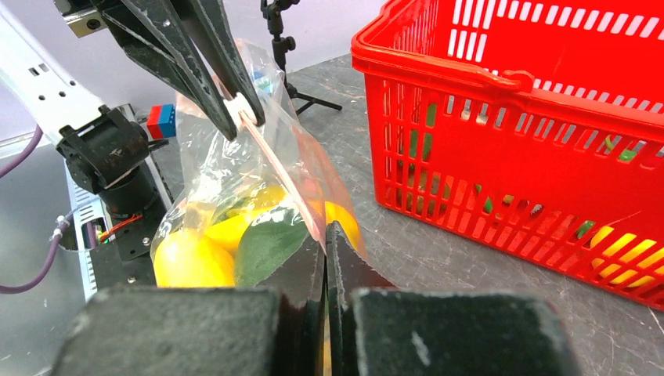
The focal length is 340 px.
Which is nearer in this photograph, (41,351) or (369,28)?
(369,28)

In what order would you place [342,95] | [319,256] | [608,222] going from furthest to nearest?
[342,95] > [608,222] > [319,256]

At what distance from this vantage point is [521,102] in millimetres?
260

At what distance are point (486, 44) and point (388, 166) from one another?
0.898 feet

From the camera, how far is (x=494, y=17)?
1.600 ft

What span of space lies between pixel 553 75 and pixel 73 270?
0.712 meters

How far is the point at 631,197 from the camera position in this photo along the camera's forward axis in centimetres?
28.3

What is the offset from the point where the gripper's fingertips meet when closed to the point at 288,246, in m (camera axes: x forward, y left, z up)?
(0.037, 0.021, -0.015)

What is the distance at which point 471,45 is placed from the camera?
20.85 inches

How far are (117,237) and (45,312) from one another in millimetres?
109

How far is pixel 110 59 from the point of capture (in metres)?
0.635

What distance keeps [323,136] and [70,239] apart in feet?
1.331

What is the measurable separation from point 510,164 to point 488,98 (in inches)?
3.20

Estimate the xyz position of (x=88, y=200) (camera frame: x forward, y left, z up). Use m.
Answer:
(0.507, 0.365, -0.016)

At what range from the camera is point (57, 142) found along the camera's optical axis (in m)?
0.372

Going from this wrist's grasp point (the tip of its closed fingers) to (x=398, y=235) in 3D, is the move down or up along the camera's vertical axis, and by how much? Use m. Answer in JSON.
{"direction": "down", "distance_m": 0.044}

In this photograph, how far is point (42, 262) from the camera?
0.433m

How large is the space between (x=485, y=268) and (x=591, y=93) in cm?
31.1

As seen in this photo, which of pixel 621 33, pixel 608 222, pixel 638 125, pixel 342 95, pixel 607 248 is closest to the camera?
pixel 638 125

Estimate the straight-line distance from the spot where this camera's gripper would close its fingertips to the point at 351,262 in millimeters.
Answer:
54

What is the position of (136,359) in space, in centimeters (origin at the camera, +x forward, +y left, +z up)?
(3.0, 1.7, -1.5)

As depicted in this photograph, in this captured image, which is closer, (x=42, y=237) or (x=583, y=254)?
(x=583, y=254)

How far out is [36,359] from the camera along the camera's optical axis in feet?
1.145

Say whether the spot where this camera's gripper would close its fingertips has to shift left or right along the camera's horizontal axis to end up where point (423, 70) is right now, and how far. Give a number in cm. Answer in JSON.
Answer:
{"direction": "right", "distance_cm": 7.9}

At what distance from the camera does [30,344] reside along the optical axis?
36.0 cm

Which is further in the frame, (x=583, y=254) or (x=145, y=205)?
(x=145, y=205)

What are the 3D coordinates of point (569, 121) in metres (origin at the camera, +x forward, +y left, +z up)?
(0.253, -0.180, 0.052)
